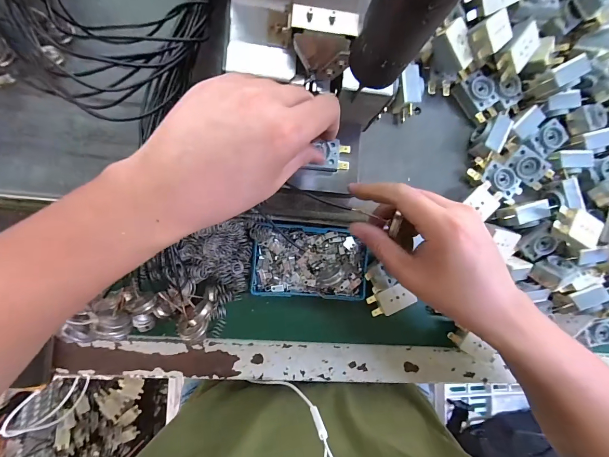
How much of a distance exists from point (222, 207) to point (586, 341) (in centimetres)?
42.9

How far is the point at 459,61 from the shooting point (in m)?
0.278

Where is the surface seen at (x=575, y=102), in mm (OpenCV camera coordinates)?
(267, -125, 305)

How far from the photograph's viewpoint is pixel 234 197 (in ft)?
0.600

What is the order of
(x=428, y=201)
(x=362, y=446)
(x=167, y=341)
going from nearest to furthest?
1. (x=428, y=201)
2. (x=362, y=446)
3. (x=167, y=341)

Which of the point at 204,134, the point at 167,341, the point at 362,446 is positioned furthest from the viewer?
the point at 167,341

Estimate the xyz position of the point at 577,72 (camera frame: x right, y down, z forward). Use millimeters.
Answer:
(245, -140, 278)

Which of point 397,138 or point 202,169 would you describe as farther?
point 397,138

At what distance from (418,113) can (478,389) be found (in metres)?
0.522

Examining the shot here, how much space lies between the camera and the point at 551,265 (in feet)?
1.001

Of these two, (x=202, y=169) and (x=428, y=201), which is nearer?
(x=202, y=169)

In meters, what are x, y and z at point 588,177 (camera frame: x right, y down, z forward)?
(0.291, -0.052, 0.317)

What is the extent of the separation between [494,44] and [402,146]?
112mm

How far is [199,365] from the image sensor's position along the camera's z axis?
0.312 metres

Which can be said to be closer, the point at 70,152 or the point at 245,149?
the point at 245,149

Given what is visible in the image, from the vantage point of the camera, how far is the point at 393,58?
0.165 metres

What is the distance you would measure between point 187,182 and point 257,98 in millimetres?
60

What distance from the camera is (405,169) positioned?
0.312 meters

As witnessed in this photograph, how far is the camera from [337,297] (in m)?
0.308

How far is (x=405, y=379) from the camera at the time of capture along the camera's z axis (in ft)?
1.109

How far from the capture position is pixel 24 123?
27.3 cm

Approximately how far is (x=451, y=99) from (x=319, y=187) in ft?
0.560

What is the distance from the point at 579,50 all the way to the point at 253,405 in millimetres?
477
